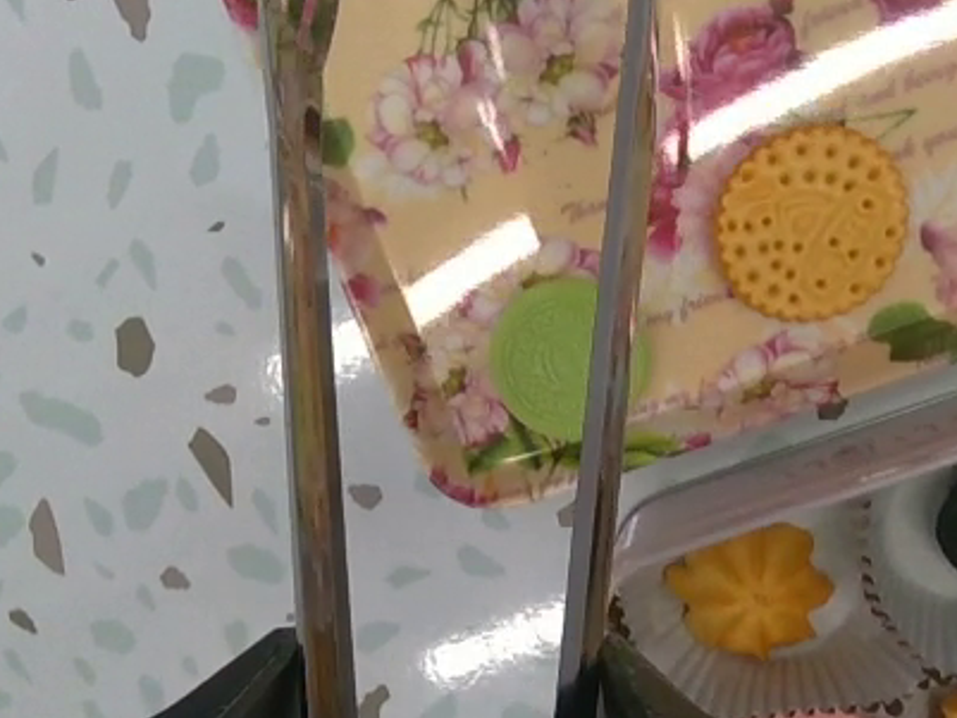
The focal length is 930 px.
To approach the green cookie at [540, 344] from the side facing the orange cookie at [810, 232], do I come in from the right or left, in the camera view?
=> right
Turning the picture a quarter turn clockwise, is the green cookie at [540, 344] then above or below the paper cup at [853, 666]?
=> above
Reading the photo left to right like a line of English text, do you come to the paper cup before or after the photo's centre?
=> after
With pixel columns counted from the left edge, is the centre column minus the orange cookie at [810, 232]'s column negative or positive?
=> negative
